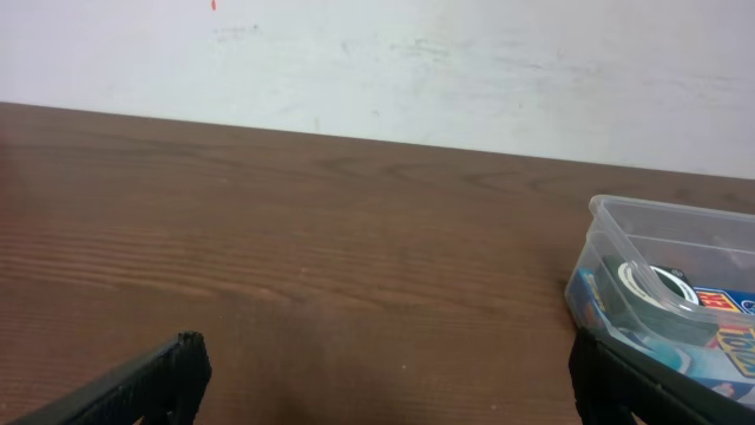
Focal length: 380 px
the container at pixel (662, 287) horizontal side vs hand: right
remaining end effector advance to the container at pixel (662, 287): 12 centimetres
